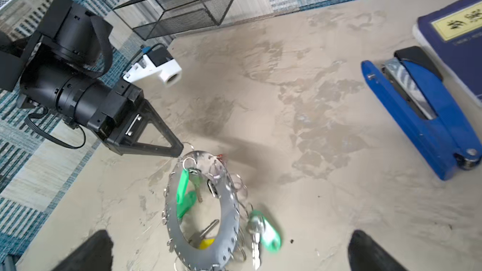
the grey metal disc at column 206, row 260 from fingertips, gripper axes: 24 mm left; 176 mm down; 107 mm forward.
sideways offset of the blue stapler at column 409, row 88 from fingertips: 202 mm right.
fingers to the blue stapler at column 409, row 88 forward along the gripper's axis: 184 mm.
